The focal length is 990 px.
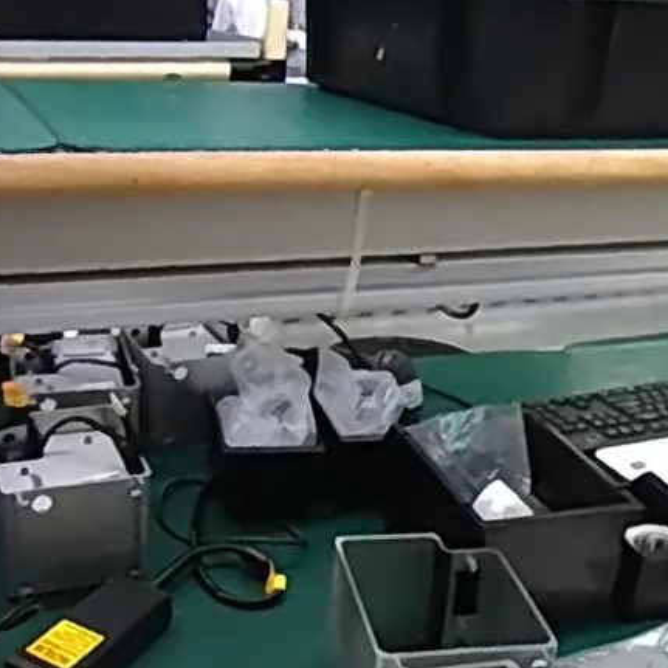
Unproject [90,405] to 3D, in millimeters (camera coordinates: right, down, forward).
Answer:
(-230, 67, 924)

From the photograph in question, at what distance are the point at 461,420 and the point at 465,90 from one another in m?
0.45

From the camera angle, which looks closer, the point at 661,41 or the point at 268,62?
the point at 661,41

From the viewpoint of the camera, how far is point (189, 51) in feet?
3.59

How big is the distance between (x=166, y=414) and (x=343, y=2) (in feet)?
1.81

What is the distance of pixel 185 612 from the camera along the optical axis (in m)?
0.81

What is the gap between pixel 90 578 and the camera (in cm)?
83.1

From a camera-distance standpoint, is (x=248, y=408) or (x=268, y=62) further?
(x=268, y=62)

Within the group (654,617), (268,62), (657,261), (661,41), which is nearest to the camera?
(661,41)

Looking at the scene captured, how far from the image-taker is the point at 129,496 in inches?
32.30

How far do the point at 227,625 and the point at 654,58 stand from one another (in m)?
0.54

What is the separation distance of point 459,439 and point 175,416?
310 millimetres

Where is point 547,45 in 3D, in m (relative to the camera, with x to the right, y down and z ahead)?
(0.108, -0.145, 0.513)

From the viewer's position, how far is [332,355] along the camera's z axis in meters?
1.07

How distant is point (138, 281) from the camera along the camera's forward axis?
459mm

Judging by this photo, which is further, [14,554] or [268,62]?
[268,62]

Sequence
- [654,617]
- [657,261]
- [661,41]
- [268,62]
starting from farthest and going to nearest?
[268,62], [654,617], [657,261], [661,41]

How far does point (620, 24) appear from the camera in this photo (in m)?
0.49

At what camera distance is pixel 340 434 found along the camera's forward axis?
3.223ft

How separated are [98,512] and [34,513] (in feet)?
0.17

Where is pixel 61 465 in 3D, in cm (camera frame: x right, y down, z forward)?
(-24.6, 11.9, 87.9)

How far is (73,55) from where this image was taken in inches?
39.29

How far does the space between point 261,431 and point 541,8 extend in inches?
20.84
